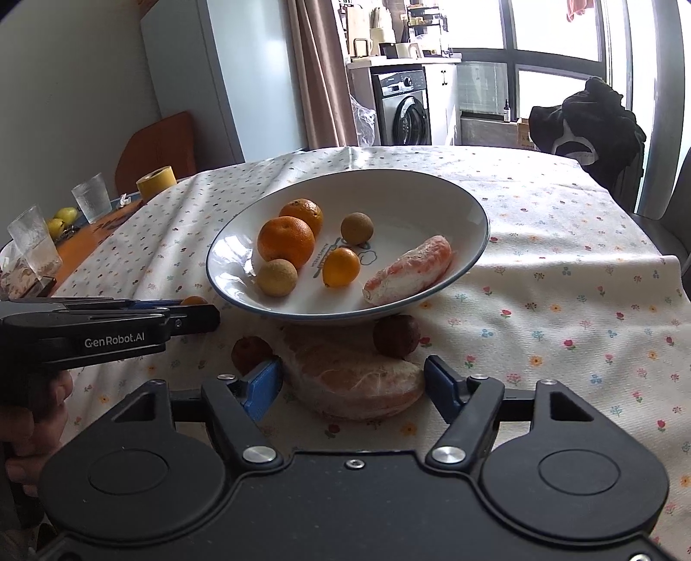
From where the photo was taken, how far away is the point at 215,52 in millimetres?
766

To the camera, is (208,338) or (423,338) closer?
(423,338)

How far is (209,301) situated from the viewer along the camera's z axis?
0.788ft

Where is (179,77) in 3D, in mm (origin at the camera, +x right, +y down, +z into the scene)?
(-666, -790, 901)

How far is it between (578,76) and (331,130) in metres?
2.156

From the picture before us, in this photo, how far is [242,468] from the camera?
5.3 cm

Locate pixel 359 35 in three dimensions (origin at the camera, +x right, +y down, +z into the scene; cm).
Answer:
(2.5, -134.4, 135.7)

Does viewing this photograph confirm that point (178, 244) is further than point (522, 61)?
No

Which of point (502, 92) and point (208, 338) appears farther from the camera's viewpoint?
point (502, 92)

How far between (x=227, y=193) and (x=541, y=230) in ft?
1.363

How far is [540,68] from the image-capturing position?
1.824 metres

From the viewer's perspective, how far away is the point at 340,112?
1.231 m

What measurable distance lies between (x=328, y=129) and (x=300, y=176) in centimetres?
90.3

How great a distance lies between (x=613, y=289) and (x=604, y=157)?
0.992 metres

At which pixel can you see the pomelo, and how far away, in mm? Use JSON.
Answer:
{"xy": [354, 382], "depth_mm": 145}

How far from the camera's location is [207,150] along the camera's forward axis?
1049 millimetres

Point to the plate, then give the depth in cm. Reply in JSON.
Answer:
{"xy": [432, 194], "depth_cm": 26.6}

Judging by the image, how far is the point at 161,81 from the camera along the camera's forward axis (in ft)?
3.167

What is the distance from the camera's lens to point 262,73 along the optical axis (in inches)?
37.10
